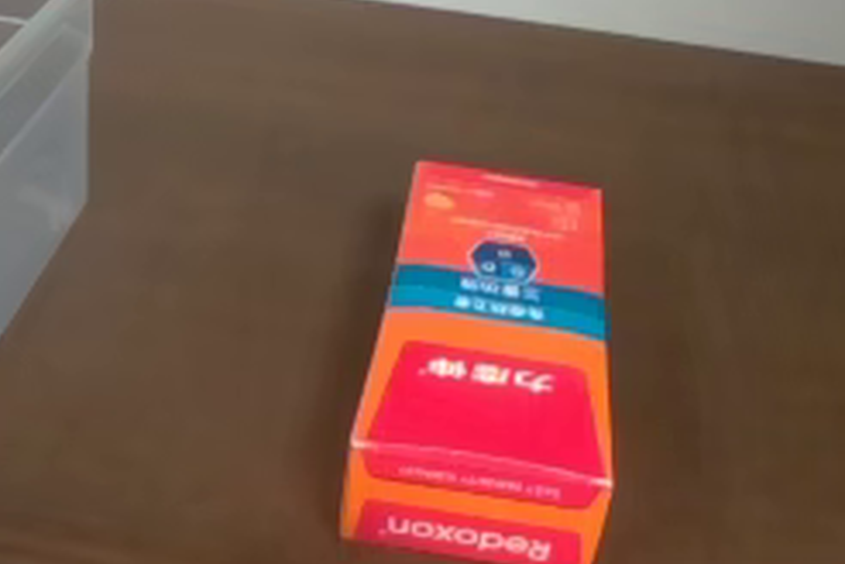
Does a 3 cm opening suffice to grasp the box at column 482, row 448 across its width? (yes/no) no
